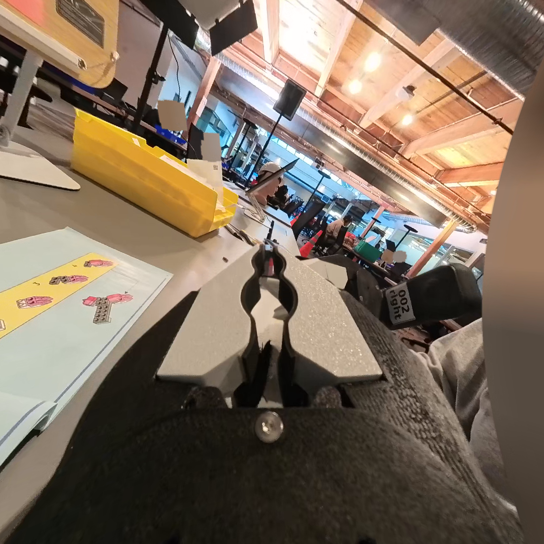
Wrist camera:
Prompt: Could you estimate how far the sleeve near (x=459, y=368) is from the camera?
Response: 13 in from the camera.

Prompt: How far back from the lens is the light blue instruction booklet near (x=73, y=309)?
Response: Approximately 7 in.

Prompt: If I'm looking through this camera, how far away is point (x=484, y=16)?
Response: About 67 in from the camera.

Prompt: Is point (x=108, y=274) set back farther from the camera than the yellow bin near (x=141, y=173)? True or false?
Response: false

Prompt: How distant is the sleeve near (x=459, y=368) from the light blue instruction booklet near (x=73, y=309)?
Response: Estimated: 18 in.

Prompt: Is point (x=304, y=300) more than 2.8 in from where the picture was taken? True or false?
Response: true

